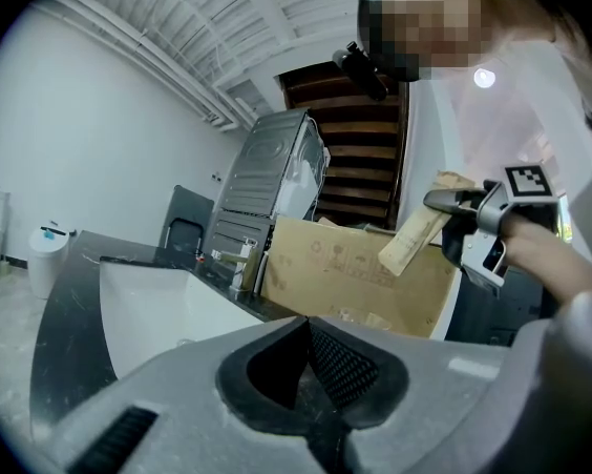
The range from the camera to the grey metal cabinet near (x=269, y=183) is 932 mm.
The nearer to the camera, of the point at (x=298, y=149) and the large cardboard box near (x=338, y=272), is the large cardboard box near (x=338, y=272).
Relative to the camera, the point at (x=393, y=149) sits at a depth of 1440 mm.
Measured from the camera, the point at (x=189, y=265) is 577 mm away.
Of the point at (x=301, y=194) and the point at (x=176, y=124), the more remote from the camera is the point at (x=176, y=124).
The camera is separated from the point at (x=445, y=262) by 262 mm.
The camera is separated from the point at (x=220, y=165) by 2472 mm.
